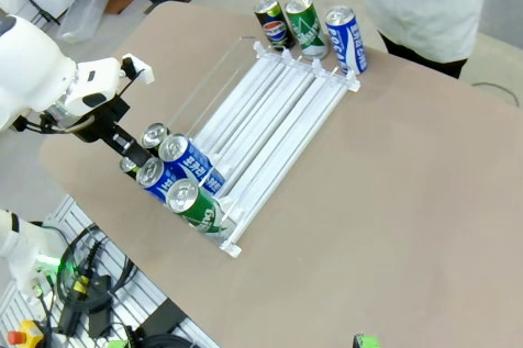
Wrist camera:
[request] Would you say the green can at (188,200) is wider than 2 centimetres? Return a boolean.
[reply] true
[request] How far off is the green can at (188,200) from the can rack at (268,118)? In cm, please.
[reply] 26.4
[request] camera to the can rack at (268,118) distance pls
In cm, please.
[reply] 71.9
